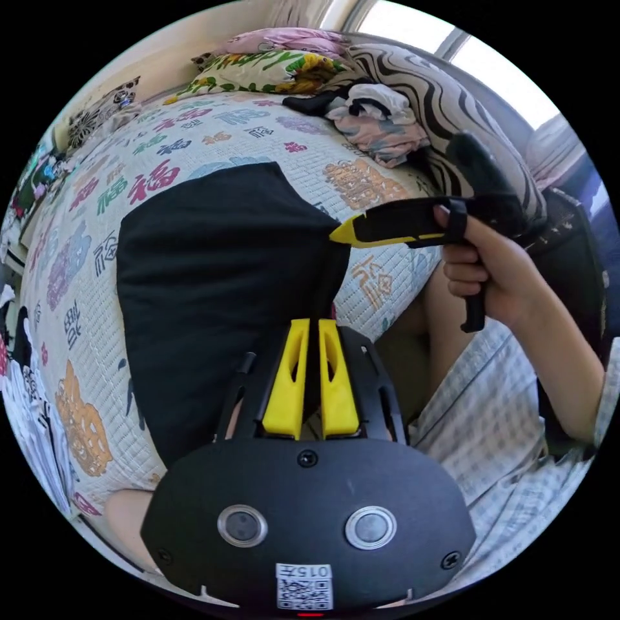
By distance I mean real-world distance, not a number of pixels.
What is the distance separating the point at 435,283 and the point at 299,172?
0.338 meters

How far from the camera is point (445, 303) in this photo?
0.921ft

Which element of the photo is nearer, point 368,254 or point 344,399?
point 344,399

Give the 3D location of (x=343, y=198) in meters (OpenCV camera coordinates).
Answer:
(0.055, -0.206, 0.274)

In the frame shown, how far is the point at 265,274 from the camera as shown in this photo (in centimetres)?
19.5

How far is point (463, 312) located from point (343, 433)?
12.38 inches

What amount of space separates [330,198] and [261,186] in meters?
0.117

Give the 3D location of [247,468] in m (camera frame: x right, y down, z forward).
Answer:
(-0.020, 0.047, 0.042)

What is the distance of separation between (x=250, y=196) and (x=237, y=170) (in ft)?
0.242

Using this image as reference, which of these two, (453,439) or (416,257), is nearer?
(453,439)

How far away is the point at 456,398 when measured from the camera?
0.178 m

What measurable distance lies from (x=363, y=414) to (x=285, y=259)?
0.572ft

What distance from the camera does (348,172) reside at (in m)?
0.303

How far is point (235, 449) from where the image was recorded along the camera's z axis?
0.047m

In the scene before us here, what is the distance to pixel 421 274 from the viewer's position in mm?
295

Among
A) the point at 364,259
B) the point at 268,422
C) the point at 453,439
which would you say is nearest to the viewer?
the point at 268,422

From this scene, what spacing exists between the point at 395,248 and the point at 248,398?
0.990 feet

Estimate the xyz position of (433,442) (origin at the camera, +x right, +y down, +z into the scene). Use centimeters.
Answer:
(15.8, 16.3, 16.7)

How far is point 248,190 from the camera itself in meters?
0.213

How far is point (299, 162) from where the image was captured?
0.280 m

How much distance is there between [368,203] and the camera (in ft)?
0.942

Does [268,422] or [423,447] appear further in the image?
[423,447]

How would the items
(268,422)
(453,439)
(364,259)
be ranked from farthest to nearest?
1. (364,259)
2. (453,439)
3. (268,422)
